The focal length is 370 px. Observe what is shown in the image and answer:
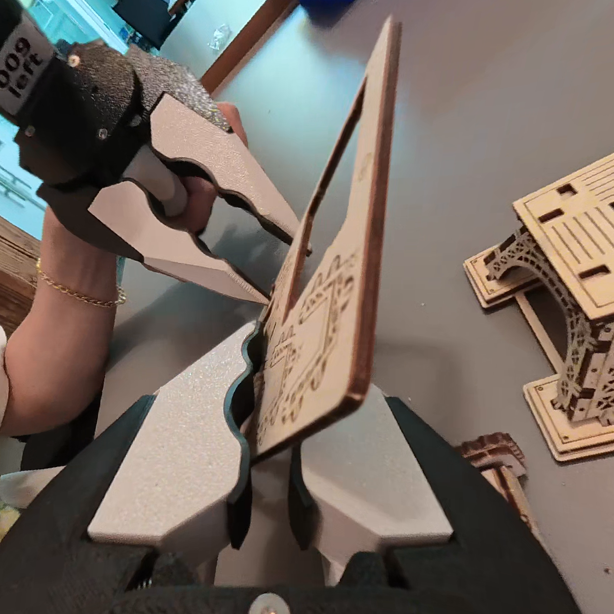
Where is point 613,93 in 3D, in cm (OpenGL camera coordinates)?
(12.0, 8.2, -17.7)

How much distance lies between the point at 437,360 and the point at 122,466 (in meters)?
0.12

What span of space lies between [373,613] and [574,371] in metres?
0.09

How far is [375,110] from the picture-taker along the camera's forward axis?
7.8cm

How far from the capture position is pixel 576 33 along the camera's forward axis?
0.690 ft

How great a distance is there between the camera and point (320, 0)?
1.584 feet

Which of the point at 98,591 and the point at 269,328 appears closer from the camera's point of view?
the point at 98,591

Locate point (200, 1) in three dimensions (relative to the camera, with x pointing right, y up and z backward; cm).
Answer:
(-36.3, 97.7, -134.8)

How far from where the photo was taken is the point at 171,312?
31.8 centimetres

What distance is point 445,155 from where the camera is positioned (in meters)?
0.22

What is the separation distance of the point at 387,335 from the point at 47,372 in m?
0.30

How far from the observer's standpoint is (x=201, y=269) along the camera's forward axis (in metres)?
0.17

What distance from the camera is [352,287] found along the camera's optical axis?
6.1 cm

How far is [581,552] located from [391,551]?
0.238ft

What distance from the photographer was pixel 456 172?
20.5 cm

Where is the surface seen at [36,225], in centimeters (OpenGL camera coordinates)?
(-275.8, 79.5, -367.0)

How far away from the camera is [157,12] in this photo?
2.88 m

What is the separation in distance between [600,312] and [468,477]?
0.167ft

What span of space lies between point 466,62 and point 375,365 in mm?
198
